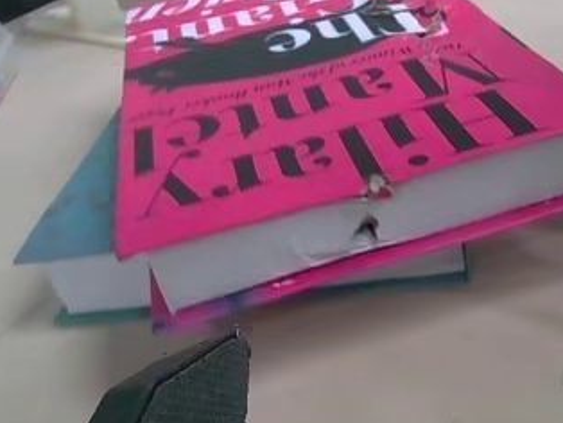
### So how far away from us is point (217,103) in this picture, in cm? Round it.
approx. 29 centimeters

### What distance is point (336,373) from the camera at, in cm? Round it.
approx. 21 centimeters

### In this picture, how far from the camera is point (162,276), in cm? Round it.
approx. 22 centimeters

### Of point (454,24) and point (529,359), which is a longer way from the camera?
point (454,24)

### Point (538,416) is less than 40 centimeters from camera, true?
yep

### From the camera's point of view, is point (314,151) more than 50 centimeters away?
nope

